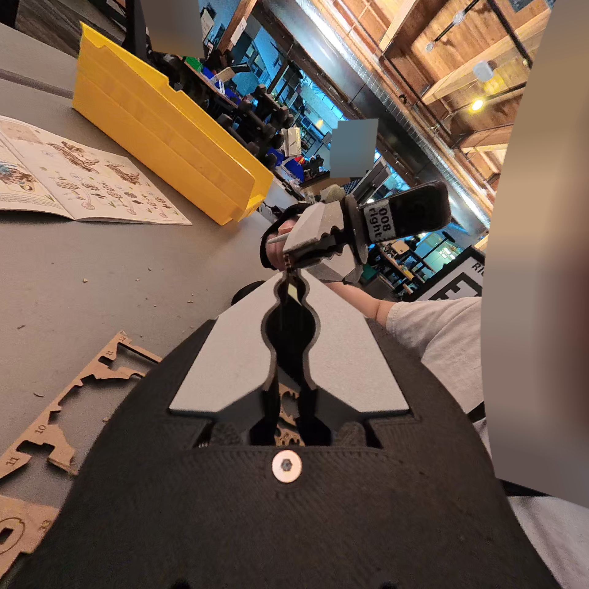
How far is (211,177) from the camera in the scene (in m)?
0.387

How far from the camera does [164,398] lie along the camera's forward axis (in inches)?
2.66

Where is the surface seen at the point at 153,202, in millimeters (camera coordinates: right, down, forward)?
(-189, -122, 331)

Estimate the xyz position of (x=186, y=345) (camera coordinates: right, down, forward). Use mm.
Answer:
(-37, 17, 84)

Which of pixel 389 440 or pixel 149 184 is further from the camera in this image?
pixel 149 184

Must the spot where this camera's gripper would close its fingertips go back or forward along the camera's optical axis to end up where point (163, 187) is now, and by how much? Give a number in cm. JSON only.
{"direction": "forward", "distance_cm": 23.1}

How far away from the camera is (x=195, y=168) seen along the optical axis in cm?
38.3

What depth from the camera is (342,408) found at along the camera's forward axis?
0.065 m

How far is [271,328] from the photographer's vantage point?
0.101 metres

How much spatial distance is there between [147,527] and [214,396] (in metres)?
0.028

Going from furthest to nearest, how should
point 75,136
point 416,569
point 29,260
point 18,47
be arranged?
point 18,47 > point 75,136 > point 29,260 > point 416,569

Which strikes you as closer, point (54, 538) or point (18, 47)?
point (54, 538)

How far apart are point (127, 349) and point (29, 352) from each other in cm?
4.8

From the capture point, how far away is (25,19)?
252.6cm

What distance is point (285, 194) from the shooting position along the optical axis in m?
1.416

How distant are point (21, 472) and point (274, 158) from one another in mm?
1269

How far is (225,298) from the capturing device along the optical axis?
0.294 m

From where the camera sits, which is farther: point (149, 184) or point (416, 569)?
point (149, 184)

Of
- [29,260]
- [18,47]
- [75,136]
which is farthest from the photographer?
[18,47]

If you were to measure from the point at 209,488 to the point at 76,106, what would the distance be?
0.535 metres

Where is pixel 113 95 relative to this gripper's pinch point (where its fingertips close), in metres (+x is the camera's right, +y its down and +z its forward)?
(-0.253, -0.265, 0.194)

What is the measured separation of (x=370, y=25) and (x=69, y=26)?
476.8cm

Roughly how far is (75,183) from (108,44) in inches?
11.06

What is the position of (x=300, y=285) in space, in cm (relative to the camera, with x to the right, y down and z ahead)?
(0.3, -0.5, 12.2)

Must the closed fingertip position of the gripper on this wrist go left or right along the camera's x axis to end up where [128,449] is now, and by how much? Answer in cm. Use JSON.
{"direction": "left", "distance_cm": 3.7}

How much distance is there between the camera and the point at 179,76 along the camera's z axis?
135.67 inches

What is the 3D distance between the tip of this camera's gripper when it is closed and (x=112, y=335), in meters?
0.136
